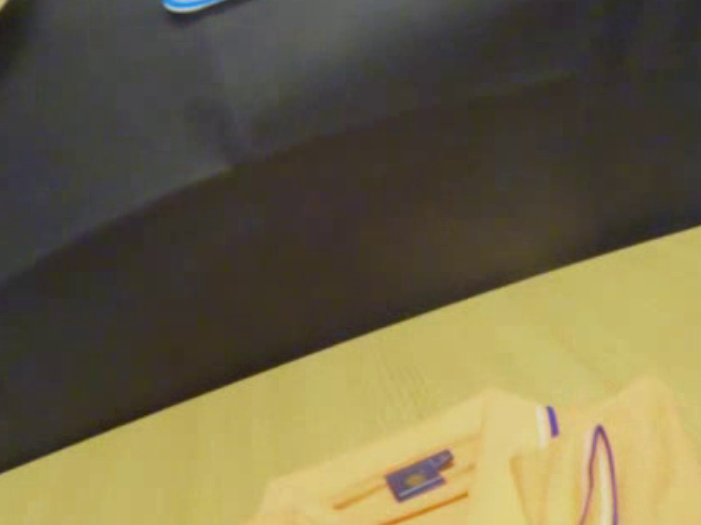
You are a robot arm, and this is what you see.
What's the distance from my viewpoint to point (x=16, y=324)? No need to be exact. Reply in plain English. About 18 in.
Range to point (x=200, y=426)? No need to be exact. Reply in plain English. It's 16 in away.
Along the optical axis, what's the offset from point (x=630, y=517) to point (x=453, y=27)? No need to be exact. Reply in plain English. Point (x=453, y=27) sits 10 in further back.
